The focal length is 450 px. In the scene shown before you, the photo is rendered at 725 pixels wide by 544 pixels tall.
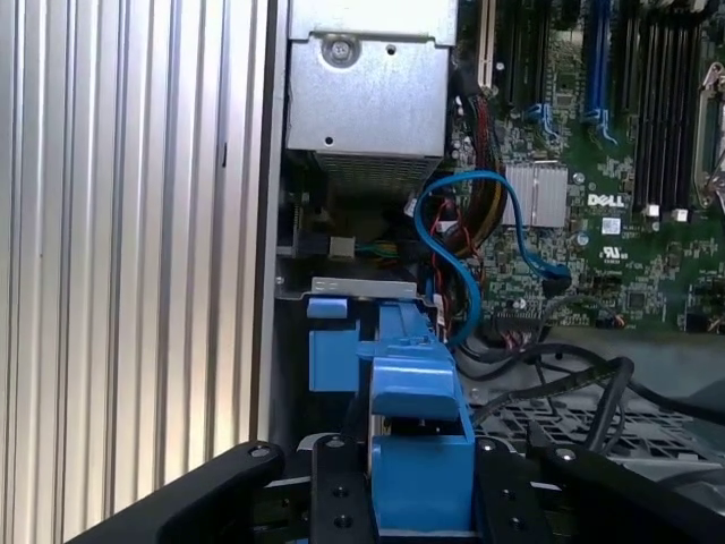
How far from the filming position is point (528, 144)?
32.0cm

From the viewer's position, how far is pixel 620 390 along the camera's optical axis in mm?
160

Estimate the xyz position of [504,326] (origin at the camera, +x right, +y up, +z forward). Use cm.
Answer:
(10.3, -3.5, 32.4)

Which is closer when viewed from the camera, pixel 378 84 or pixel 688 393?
pixel 378 84

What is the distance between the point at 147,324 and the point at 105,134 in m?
0.148

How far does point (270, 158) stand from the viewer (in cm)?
17.8

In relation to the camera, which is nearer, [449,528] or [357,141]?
[449,528]

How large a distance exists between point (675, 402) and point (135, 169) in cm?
42.0

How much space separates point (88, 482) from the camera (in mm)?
343

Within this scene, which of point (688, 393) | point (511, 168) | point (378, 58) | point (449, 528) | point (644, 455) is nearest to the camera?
point (449, 528)

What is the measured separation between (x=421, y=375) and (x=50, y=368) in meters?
0.350

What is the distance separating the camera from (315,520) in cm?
8.2

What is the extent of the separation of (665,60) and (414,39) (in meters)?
0.247

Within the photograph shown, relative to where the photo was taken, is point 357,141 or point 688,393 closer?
point 357,141

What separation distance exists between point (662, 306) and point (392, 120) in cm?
27.0

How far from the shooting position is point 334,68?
0.177 m

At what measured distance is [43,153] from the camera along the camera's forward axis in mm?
338

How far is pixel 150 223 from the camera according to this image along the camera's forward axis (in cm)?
33.9

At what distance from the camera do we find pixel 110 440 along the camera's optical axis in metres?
0.345

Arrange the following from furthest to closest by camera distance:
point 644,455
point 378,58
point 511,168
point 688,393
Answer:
point 688,393 → point 511,168 → point 644,455 → point 378,58

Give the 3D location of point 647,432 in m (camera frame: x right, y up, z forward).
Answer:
(0.187, -0.101, 0.290)

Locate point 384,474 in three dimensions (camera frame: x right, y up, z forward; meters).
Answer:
(0.005, -0.045, 0.102)

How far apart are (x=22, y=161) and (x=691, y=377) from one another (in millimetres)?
537
